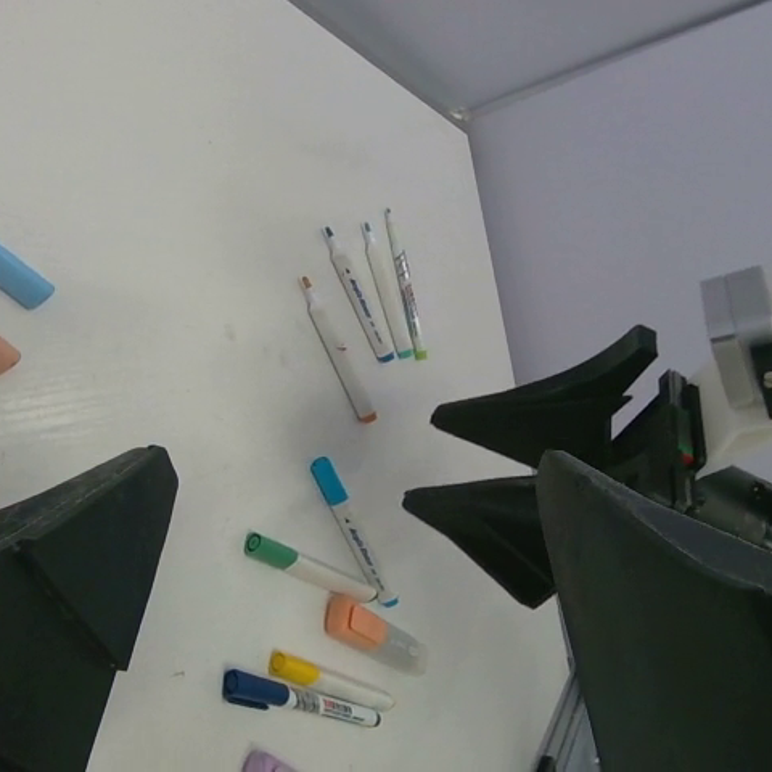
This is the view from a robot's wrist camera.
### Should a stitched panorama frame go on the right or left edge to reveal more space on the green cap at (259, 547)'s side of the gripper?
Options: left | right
left

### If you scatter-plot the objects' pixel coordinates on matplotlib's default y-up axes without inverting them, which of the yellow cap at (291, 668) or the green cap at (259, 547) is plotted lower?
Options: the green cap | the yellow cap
the green cap

